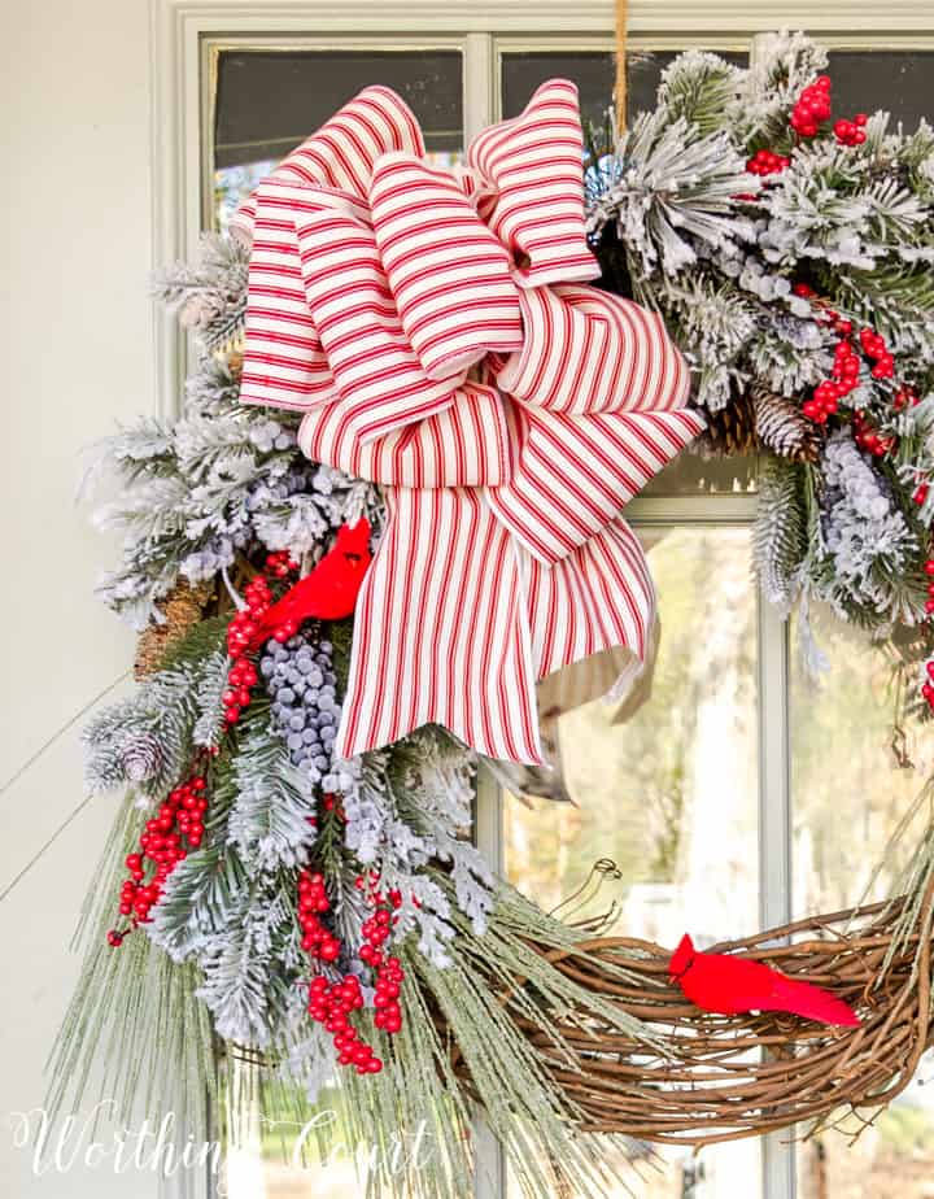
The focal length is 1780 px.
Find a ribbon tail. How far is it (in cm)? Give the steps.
Pixel: (444, 631)
Opposite edges: (441, 488), (454, 735)
Size in pixels = √((454 - 441)² + (735 - 488)²) = 247 px
Actual size ≈ 15.0 cm
Depth = focal length · actual size / size in pixels = 1780 · 15.0 / 247 = 108.1 cm
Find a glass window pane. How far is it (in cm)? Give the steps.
Pixel: (311, 96)
Opposite edges: (215, 127), (462, 75)
Size in pixels = √((462 - 215)² + (127 - 75)²) = 252 px
Actual size ≈ 17.0 cm
Depth = focal length · actual size / size in pixels = 1780 · 17.0 / 252 = 120.1 cm
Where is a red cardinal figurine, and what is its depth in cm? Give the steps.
Pixel: (751, 988)
Opposite edges: (668, 964), (859, 1019)
Size in pixels = √((859 - 668)² + (1019 - 964)²) = 199 px
Actual size ≈ 11.9 cm
Depth = focal length · actual size / size in pixels = 1780 · 11.9 / 199 = 106.4 cm
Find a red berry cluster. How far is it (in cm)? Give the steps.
Pixel: (348, 988)
Opposite edges: (322, 876), (371, 1073)
Size in pixels = √((371 - 322)² + (1073 - 876)²) = 203 px
Actual size ≈ 11.9 cm
Depth = focal length · actual size / size in pixels = 1780 · 11.9 / 203 = 104.3 cm
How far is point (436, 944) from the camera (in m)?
1.058
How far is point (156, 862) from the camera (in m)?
1.065
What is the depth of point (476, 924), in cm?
108.4
